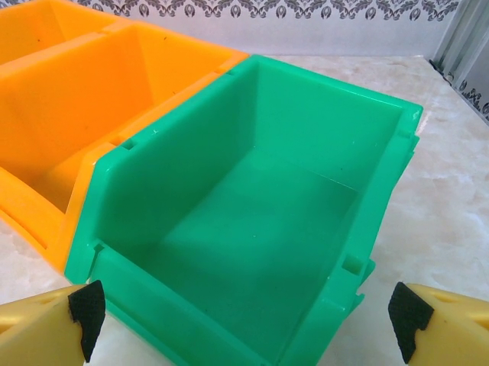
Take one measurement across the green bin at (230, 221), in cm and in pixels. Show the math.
Real span: about 12.3 cm
Edge pixels: (95, 167), (369, 258)
Apparent span = sqrt((369 - 95)^2 + (258 - 167)^2) = 289 px
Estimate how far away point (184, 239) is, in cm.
20.2
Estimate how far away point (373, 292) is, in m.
0.181
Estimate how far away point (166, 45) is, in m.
0.249
